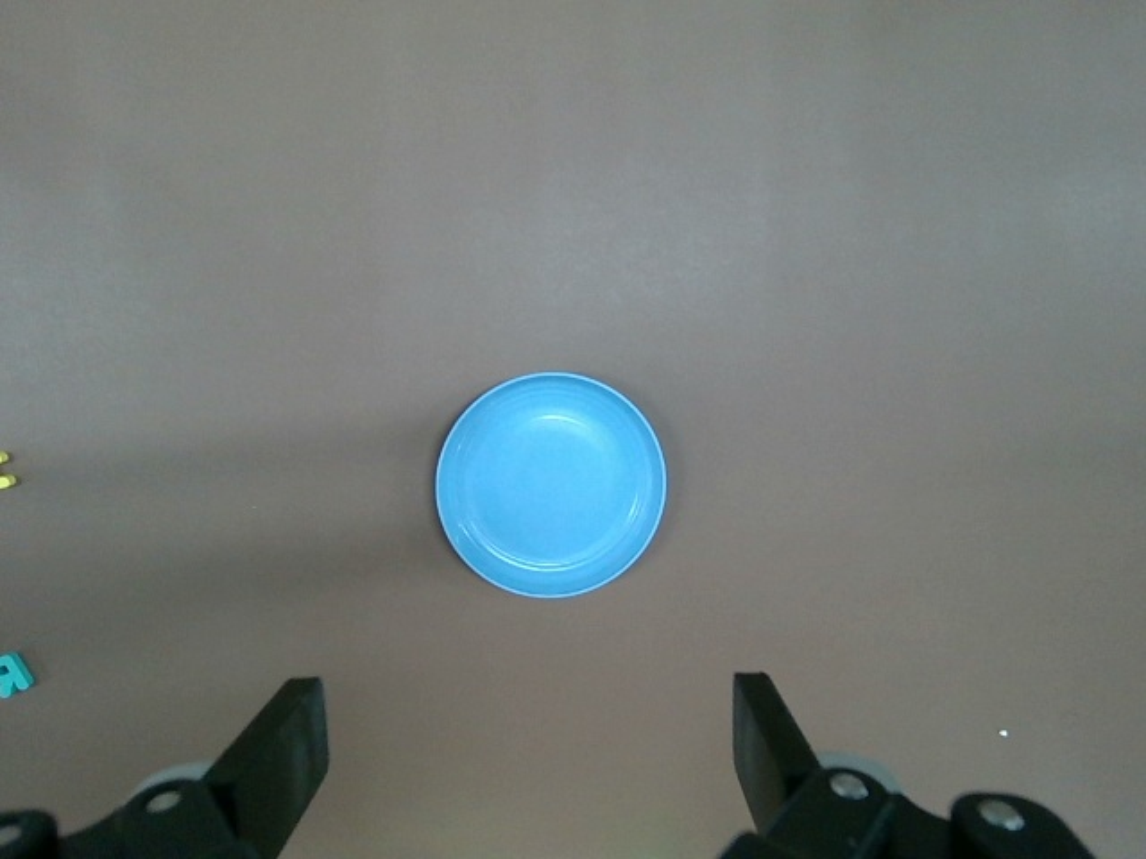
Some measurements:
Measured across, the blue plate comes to 19.5 centimetres.
